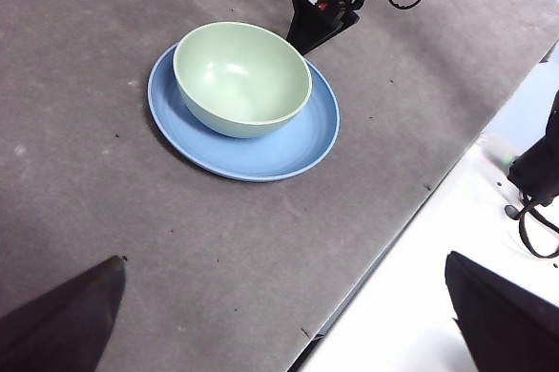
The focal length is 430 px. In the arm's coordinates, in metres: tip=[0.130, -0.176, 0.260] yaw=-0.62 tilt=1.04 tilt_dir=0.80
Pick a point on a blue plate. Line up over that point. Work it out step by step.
Blue plate: at (278, 155)
Spot straight below the gripper: below the image
Error right in the image ≈ 0.046 m
Error up in the image ≈ 0.228 m
Image right, in the arm's axes = (cos(yaw), sin(yaw)) = (cos(-0.62), sin(-0.62)) = (0.814, -0.581)
Image up, in the arm's axes = (-sin(yaw), cos(yaw)) = (0.581, 0.814)
Move = error right × image right + error up × image up = 0.046 × (0.814, -0.581) + 0.228 × (0.581, 0.814) = (0.170, 0.159) m
New position = tip + move = (0.130, -0.176) + (0.170, 0.159) = (0.300, -0.017) m
Distance to move = √(0.170² + 0.159²) = 0.233 m
Lined up before moving (within 0.02 m)? 0.233 ≥ 0.02, so no
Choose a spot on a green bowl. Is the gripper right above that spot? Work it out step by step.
Green bowl: at (244, 80)
Spot straight below the gripper: below the image
Error right in the image ≈ 0.005 m
Error up in the image ≈ 0.320 m
Image right, in the arm's axes = (cos(yaw), sin(yaw)) = (cos(-0.62), sin(-0.62)) = (0.814, -0.581)
Image up, in the arm's axes = (-sin(yaw), cos(yaw)) = (0.581, 0.814)
Move = error right × image right + error up × image up = 0.005 × (0.814, -0.581) + 0.320 × (0.581, 0.814) = (0.190, 0.258) m
New position = tip + move = (0.130, -0.176) + (0.190, 0.258) = (0.320, 0.082) m
Distance to move = √(0.190² + 0.258²) = 0.320 m
Lined up (within 0.02 m)? 0.320 ≥ 0.02, so no
